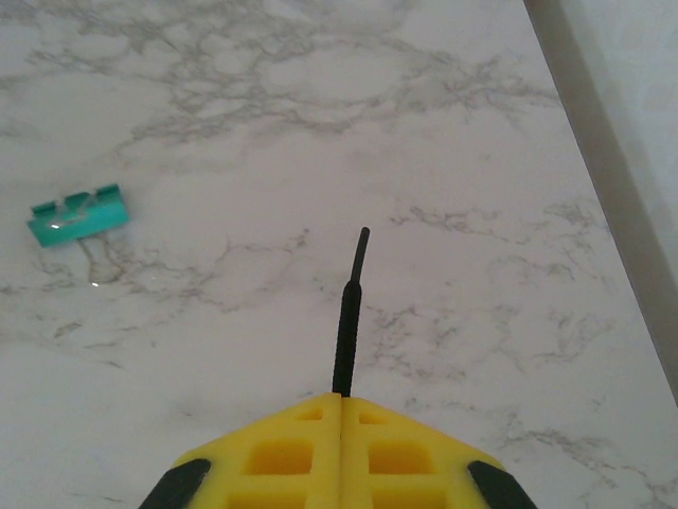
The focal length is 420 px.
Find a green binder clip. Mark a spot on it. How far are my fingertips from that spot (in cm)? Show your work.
Where the fingertips would meet: pixel (341, 419), depth: about 9.3 cm
Green binder clip: pixel (83, 214), depth: about 24.6 cm
Forward = object depth - fingertip depth = 24.6 - 9.3 = 15.3 cm
Right of the fingertips: about -15.2 cm
Down from the fingertips: about -6.2 cm
Distance = sqrt(forward^2 + right^2 + down^2) = sqrt(15.3^2 + (-15.2)^2 + (-6.2)^2) = 22.4 cm
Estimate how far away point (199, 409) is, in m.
0.244
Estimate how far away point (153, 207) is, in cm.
27.4
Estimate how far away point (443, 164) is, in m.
0.341
